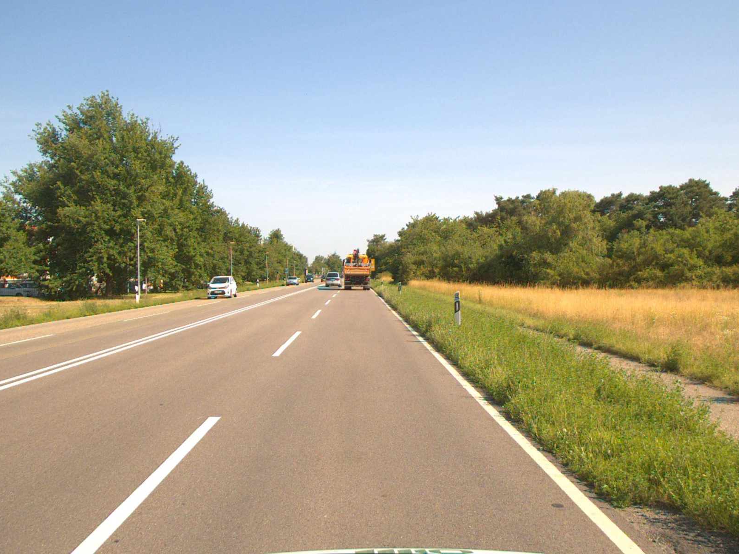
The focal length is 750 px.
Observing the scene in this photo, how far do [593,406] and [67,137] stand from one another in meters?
61.2

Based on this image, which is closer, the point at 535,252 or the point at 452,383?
the point at 452,383

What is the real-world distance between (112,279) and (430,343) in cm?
5051

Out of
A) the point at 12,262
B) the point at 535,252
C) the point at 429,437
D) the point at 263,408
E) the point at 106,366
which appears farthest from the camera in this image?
the point at 535,252

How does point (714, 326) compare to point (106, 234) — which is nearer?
point (714, 326)

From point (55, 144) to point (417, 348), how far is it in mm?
53803

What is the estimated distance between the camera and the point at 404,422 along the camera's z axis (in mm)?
7933

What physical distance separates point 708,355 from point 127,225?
2093 inches

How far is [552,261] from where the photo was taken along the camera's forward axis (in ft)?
247

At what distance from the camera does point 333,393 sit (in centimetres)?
990

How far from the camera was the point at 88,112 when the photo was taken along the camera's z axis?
2347 inches

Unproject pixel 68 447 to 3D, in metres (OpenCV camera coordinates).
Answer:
(-2.69, 1.45, 6.68)

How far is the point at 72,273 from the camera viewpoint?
59.1m

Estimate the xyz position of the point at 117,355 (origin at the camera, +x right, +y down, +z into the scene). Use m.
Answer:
(-4.72, 1.40, 13.98)

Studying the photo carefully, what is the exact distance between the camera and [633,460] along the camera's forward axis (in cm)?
581

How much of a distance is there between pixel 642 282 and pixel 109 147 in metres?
47.5

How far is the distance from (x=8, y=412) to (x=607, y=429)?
630 centimetres

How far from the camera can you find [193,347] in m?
15.5

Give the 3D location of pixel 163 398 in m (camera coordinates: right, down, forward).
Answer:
(-2.53, 1.42, 9.20)

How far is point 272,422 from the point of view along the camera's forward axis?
7.92 metres

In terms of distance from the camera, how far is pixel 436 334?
17287 millimetres

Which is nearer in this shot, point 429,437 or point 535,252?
point 429,437

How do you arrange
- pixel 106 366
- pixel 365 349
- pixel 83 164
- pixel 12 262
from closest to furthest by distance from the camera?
1. pixel 106 366
2. pixel 365 349
3. pixel 12 262
4. pixel 83 164
